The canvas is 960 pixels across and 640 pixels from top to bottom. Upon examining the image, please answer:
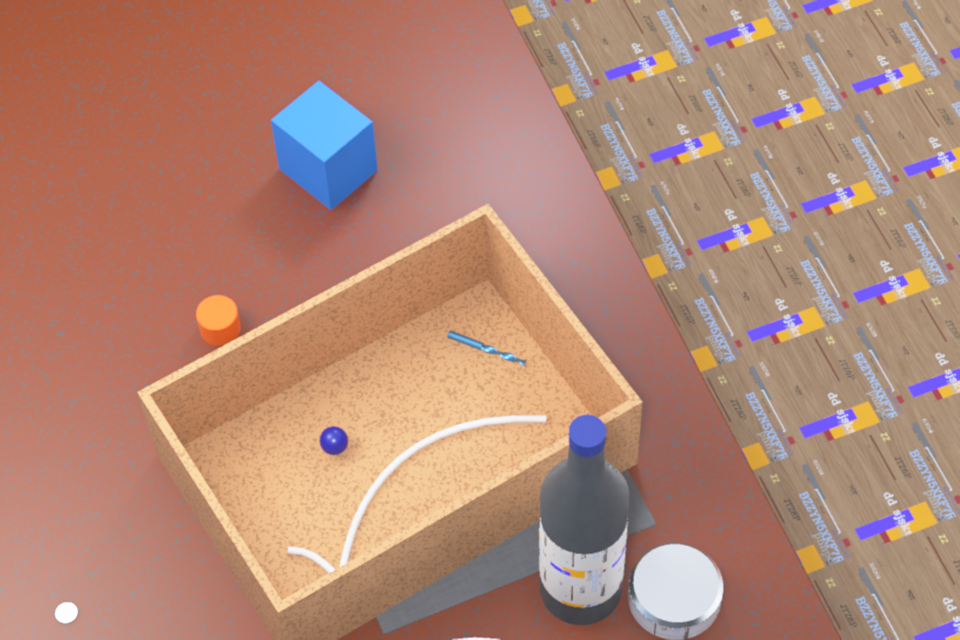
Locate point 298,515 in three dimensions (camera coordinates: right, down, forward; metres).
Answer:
(-0.171, 0.184, 2.070)

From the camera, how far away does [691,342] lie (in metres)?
2.925

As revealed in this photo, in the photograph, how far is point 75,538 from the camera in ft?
6.777

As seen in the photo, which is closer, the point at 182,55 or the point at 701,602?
the point at 701,602

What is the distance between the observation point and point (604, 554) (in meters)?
1.889

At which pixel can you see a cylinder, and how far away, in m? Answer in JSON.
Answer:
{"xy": [218, 320], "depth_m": 2.151}

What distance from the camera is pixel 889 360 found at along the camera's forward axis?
2.904 meters

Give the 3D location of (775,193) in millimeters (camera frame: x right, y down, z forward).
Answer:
(409, -175, 3047)

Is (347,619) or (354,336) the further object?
(354,336)

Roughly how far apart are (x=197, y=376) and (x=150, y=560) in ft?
0.590

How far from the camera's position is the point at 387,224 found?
224.4 cm

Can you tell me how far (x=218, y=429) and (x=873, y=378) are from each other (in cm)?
108.9

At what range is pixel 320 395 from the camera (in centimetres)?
213.7

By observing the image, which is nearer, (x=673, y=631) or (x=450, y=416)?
(x=673, y=631)

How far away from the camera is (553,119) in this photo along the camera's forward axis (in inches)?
90.88

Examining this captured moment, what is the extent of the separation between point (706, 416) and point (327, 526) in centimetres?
37.9

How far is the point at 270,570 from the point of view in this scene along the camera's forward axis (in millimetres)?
2041

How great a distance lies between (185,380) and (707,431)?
1.639 ft
